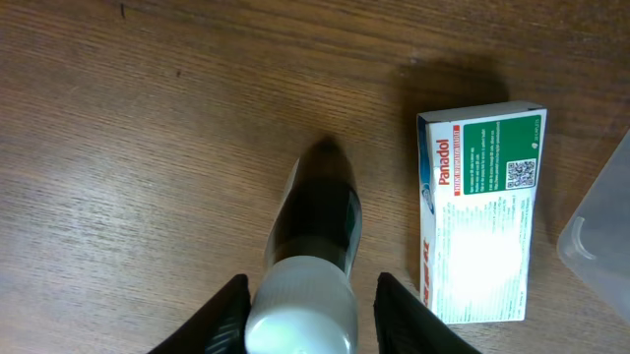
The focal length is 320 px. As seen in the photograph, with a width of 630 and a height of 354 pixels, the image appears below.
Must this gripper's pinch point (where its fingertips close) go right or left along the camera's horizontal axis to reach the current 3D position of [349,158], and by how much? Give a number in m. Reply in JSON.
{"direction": "right", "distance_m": 0.019}

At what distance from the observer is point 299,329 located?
0.250ft

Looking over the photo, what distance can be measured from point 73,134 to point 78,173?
0.079ft

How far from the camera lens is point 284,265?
8.9cm

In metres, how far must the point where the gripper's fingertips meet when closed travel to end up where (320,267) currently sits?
0.011

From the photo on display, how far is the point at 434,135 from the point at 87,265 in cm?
23.1

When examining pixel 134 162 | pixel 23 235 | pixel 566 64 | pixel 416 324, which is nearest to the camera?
pixel 416 324

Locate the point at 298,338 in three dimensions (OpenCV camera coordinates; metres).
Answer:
(-0.004, 0.039, 0.076)

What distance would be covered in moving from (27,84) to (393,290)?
8.44 inches

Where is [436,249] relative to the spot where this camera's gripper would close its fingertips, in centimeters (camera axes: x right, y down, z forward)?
(6.3, 0.3, 7.0)

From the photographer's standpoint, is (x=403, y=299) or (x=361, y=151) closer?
(x=403, y=299)

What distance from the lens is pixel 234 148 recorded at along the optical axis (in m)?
0.179

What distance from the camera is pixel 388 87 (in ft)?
0.539

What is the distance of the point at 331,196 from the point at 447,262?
0.276 feet

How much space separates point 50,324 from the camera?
0.231m

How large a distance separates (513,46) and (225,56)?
0.469 ft

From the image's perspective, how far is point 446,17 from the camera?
0.152m

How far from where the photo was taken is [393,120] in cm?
17.0

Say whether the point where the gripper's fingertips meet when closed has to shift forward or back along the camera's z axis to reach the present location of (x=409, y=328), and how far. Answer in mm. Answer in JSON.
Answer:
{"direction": "back", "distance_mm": 31}

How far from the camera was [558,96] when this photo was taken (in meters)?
0.162

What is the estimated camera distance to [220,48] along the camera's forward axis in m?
0.161

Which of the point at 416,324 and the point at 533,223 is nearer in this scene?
the point at 416,324

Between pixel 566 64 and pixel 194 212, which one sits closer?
pixel 566 64

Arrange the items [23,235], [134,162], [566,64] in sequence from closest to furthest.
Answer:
[566,64], [134,162], [23,235]

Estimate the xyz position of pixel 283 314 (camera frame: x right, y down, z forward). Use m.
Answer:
(-0.008, 0.033, 0.076)

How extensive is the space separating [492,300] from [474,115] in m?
0.104

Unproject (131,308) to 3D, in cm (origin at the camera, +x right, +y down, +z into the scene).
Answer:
(-13.0, 9.2, 22.3)
